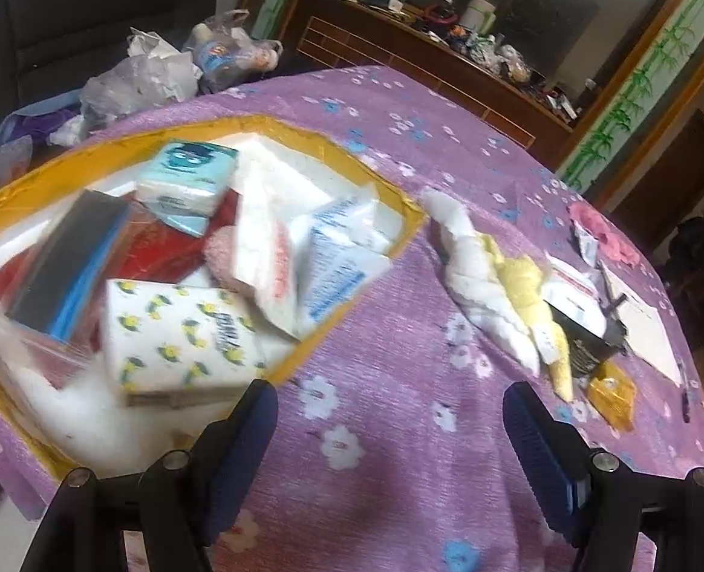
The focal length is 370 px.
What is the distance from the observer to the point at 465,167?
1.750 ft

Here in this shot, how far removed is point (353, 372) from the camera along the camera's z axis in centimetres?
22.3

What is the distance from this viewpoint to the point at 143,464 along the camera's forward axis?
0.127 metres

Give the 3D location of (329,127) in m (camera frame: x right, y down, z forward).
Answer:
(-0.031, -0.194, 0.428)

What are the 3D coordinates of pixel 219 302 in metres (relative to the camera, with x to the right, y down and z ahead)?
(-0.066, 0.008, 0.178)

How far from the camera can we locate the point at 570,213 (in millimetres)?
640

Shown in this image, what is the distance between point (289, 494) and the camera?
6.16 inches

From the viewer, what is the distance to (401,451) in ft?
0.648

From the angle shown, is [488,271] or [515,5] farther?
[515,5]

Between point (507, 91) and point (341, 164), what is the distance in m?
1.126

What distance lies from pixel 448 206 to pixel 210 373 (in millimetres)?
262

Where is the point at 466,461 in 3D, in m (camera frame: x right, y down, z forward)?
(0.069, 0.110, 0.207)

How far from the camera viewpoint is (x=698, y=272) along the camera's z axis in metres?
2.250

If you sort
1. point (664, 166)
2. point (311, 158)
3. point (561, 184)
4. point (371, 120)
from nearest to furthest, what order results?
point (311, 158) → point (371, 120) → point (561, 184) → point (664, 166)

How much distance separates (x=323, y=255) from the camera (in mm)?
191

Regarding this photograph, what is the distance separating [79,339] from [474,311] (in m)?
0.267

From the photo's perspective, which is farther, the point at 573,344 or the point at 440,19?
the point at 440,19

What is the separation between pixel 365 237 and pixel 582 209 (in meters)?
0.664

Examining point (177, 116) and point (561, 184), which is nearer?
point (177, 116)

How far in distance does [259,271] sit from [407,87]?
2.266ft

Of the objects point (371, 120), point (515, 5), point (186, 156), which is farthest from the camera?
point (515, 5)

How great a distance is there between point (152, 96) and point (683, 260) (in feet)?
12.456

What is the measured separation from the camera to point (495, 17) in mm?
1095
